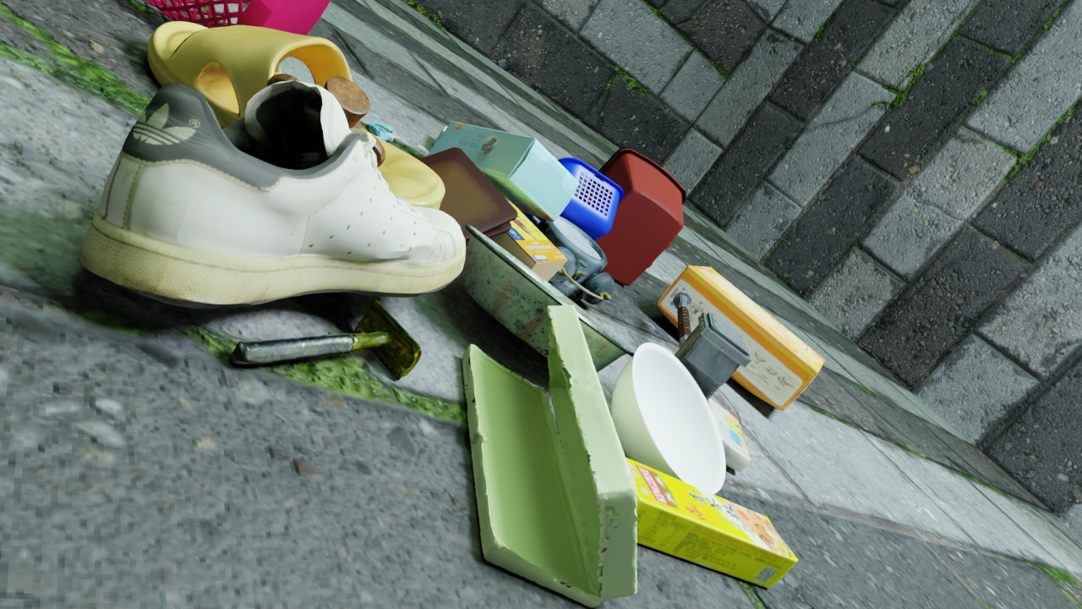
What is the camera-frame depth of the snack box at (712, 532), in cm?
47.6
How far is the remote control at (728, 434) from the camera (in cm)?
70.3
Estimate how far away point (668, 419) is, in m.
0.518
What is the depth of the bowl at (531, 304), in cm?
57.5
